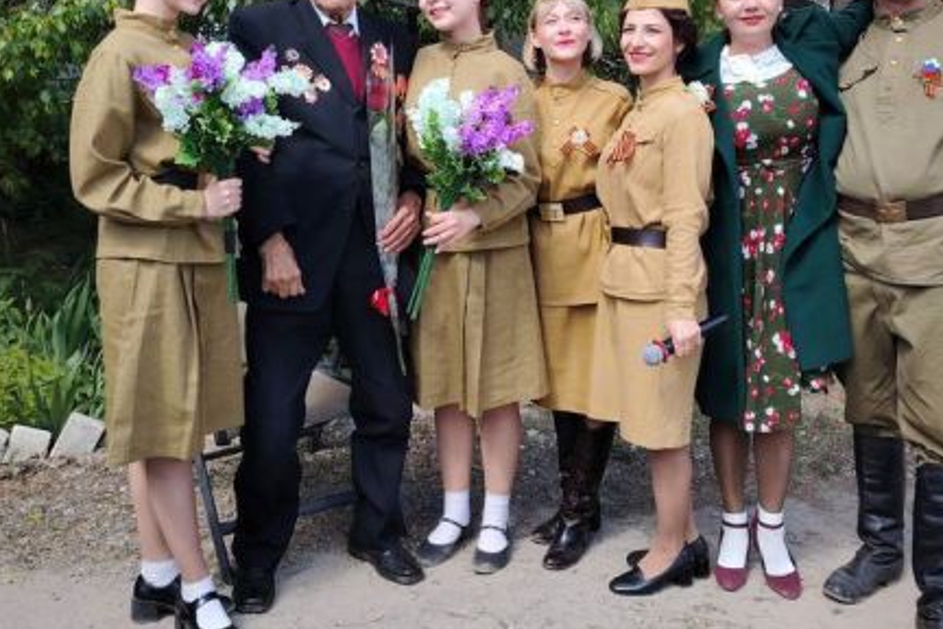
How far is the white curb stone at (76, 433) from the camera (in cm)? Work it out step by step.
Edge pixels: (89, 416), (67, 459)
Real size ≈ 21.2 cm
Size in pixels = √((89 - 67)² + (459 - 416)²) = 48 px
Focal length ≈ 1050 px
Depth = focal length · real size / size in pixels = 1050 · 21.2 / 48 = 463.8 cm
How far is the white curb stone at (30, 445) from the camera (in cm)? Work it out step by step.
Edge pixels: (7, 442), (51, 442)
Real size ≈ 18.8 cm
Size in pixels = 51 - 7 = 44 px
Depth = focal length · real size / size in pixels = 1050 · 18.8 / 44 = 448.6 cm
